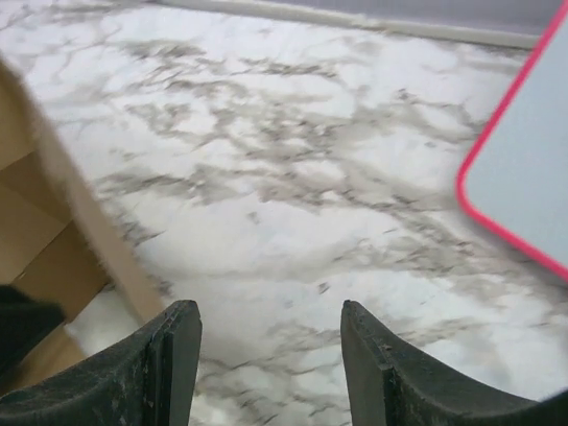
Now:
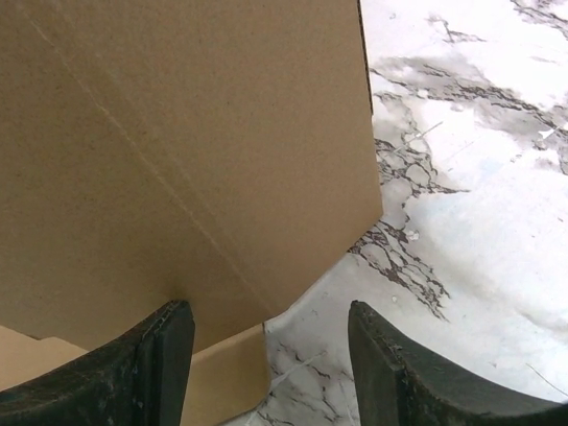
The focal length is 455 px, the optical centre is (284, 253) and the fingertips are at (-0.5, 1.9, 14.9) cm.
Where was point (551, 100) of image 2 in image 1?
[189, 172]
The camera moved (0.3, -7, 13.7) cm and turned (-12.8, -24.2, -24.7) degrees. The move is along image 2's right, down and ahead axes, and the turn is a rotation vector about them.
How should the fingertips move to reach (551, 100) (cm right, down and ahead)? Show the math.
Same point in image 1: (189, 172)
Lens distortion: small
With the camera's turn undone = (189, 172) rotated by (12.8, 24.2, 24.7) degrees = (450, 67)
Parallax in x = 450 - 551 = -101 px
Pixels from centre = 450 - 284 = 166 px
Depth = (focal length * move right - pixels from centre * move ahead) / parallax = (455 * 0.3 - 166 * 13.7) / (-101) = (136.5 - 2274.2) / (-101) = -2137.7 / (-101) = 21.2 cm
Right of the camera ~ 12.7 cm
Down from the camera ~ -7.2 cm
Offset = (right, down, depth) - fingertips = (12.7, -7.2, 21.2) - (-0.5, 1.9, 14.9) = (13.2, -9.1, 6.3) cm
Between the fingers? no
